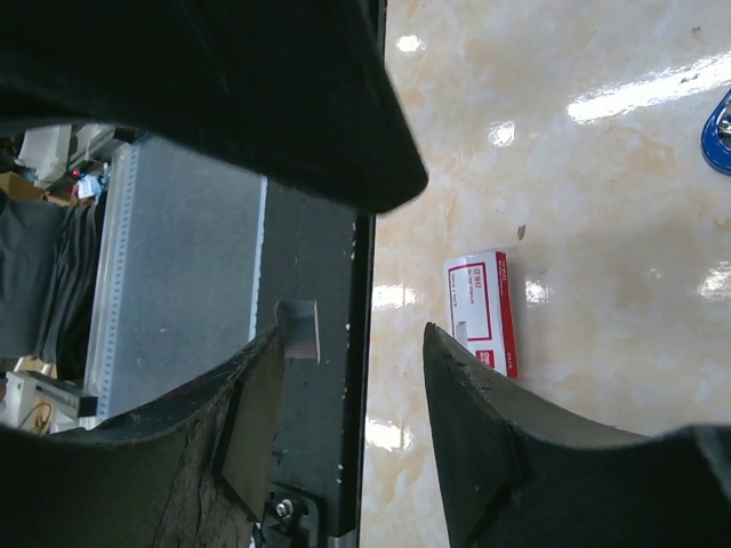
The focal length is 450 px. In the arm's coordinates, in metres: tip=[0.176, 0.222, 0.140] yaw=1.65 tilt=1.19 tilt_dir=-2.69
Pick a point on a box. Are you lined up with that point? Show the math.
Box: pixel (481, 314)
Going straight down, the gripper lands at: (503, 345)
Error right in the image ≈ -0.011 m
Error up in the image ≈ 0.017 m
Image right, in the arm's axes = (cos(yaw), sin(yaw)) = (cos(1.65), sin(1.65)) = (-0.079, 0.997)
Image up, in the arm's axes = (-sin(yaw), cos(yaw)) = (-0.997, -0.079)
Move = error right × image right + error up × image up = -0.011 × (-0.079, 0.997) + 0.017 × (-0.997, -0.079) = (-0.016, -0.012) m
Goal = tip + move = (0.176, 0.222) + (-0.016, -0.012) = (0.160, 0.210) m
Length of the move = √((-0.016)² + (-0.012)²) = 0.02000 m
Lined up (within 0.02 m)? 0.02000 ≥ 0.02, so no
